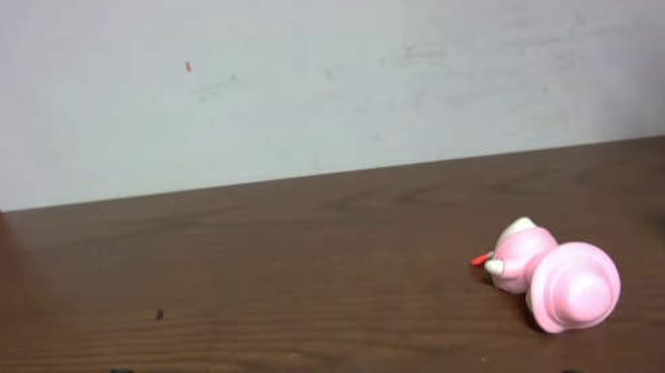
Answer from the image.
Does the pink toy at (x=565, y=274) span more than 2.4 cm in width?
[A] Yes [B] No
Answer: [A] Yes
Does the pink toy need moving right or left to be centred horizontally in the frame?
[A] right [B] left
Answer: [B] left
